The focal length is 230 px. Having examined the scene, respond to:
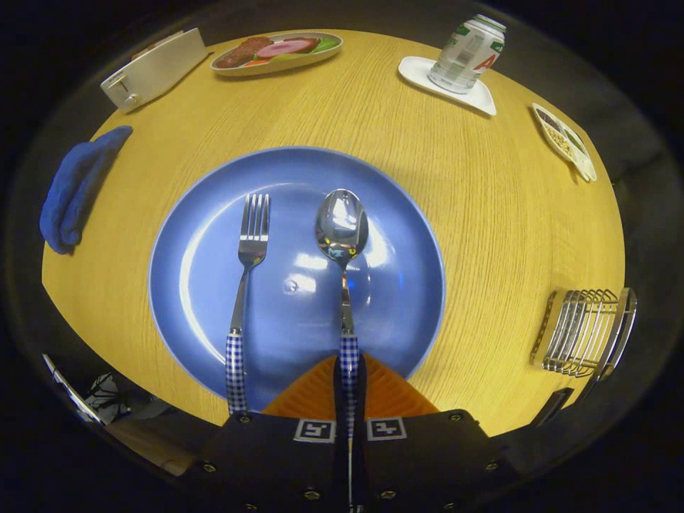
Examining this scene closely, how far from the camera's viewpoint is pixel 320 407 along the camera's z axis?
0.079 meters

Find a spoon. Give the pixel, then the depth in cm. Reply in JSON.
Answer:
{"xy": [343, 243], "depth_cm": 15.9}

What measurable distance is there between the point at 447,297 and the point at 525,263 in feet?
0.338

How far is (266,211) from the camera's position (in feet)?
0.541

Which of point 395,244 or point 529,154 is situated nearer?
point 395,244

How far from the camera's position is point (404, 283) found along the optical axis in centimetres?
16.0

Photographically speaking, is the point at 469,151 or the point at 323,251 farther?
the point at 469,151

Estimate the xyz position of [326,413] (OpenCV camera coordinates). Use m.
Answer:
(-0.007, 0.073, 0.074)

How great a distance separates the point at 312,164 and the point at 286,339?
14.9 centimetres

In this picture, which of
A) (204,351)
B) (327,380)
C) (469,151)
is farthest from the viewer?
(469,151)

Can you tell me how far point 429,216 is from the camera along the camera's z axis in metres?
0.181

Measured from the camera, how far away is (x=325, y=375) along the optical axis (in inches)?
4.32

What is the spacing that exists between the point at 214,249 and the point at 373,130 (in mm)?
185

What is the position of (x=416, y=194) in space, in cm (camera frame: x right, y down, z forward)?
(6.2, -6.1, 18.3)

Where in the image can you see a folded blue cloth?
[76,189]

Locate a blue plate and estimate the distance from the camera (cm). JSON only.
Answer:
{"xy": [390, 214], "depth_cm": 16.5}

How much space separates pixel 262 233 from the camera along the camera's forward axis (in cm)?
16.3

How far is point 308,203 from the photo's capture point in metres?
0.170

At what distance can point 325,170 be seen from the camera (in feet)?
0.544

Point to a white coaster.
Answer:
(476,100)

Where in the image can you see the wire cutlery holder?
(583, 332)

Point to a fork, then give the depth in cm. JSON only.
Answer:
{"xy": [244, 286], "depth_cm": 15.2}

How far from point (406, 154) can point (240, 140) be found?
15.8 cm
